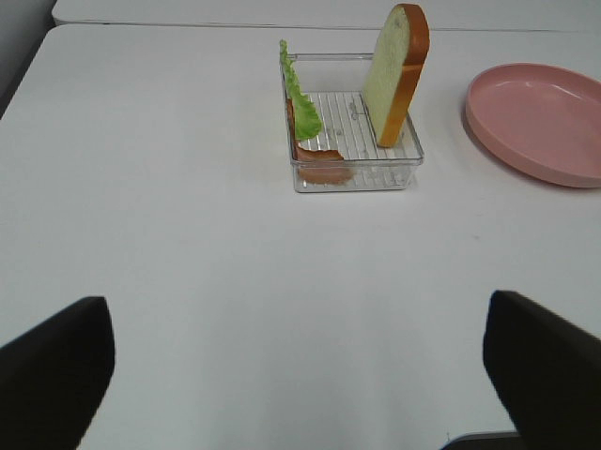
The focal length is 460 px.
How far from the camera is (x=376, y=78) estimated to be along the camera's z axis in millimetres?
543

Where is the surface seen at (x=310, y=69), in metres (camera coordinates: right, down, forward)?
(0.015, -0.168, 0.580)

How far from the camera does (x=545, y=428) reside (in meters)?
0.097

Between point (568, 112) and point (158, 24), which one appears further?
point (158, 24)

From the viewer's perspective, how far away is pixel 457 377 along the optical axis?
36.4 cm

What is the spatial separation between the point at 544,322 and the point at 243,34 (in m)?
0.657

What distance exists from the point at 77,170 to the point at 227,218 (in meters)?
0.171

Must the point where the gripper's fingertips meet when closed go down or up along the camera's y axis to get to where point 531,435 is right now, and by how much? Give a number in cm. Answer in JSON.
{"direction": "down", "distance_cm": 1.9}

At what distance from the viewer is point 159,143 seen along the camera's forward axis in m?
0.520

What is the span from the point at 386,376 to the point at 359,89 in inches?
14.75

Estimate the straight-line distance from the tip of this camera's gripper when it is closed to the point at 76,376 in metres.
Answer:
0.052

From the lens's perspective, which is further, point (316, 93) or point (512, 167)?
point (316, 93)

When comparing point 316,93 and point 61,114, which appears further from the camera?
point 316,93

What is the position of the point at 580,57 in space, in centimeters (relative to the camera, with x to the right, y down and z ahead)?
(41.5, -21.6, 68.7)

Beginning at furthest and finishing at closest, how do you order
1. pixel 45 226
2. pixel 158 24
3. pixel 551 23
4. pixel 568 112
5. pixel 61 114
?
pixel 551 23 → pixel 158 24 → pixel 568 112 → pixel 61 114 → pixel 45 226

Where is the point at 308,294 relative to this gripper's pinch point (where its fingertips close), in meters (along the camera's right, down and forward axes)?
(0.009, 0.048, 0.284)

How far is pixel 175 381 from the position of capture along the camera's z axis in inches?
13.83

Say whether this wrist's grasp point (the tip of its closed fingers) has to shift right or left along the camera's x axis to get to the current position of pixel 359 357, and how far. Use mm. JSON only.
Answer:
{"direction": "right", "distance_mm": 48}

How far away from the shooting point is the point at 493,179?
51.3 centimetres

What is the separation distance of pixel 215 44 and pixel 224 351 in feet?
1.492

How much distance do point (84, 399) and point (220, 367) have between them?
0.267m

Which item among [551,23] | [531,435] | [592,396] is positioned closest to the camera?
[592,396]

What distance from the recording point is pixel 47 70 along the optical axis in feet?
1.958

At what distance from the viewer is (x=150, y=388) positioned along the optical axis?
34.7cm

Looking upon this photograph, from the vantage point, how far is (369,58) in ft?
1.884

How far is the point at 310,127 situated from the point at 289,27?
239 mm

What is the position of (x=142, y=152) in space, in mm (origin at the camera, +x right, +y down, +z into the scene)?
(-171, -57, 510)
